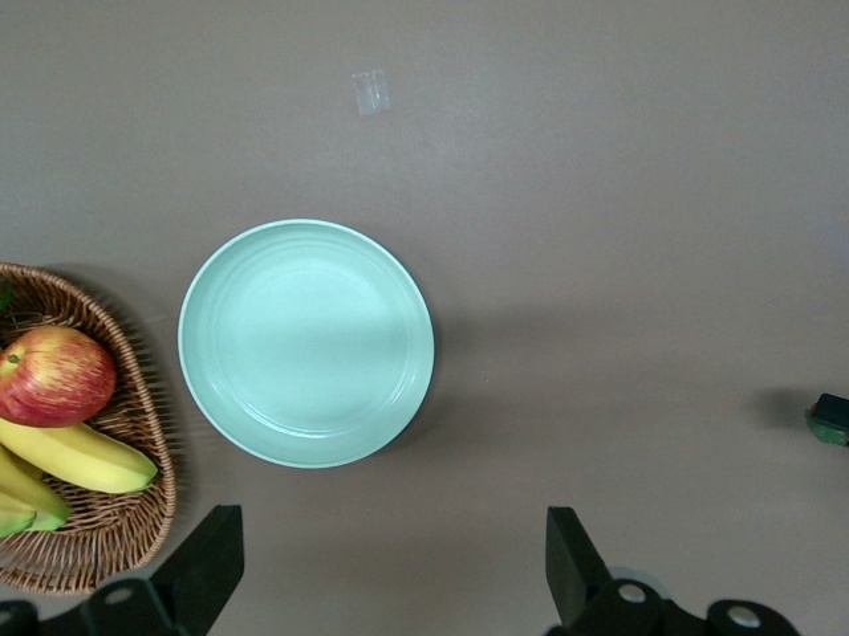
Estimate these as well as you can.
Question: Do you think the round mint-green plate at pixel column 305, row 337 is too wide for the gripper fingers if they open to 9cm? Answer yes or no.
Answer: yes

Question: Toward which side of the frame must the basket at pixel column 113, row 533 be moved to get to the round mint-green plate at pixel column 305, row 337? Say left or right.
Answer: right

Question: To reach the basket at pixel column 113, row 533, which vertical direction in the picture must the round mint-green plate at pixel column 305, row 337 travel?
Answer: down

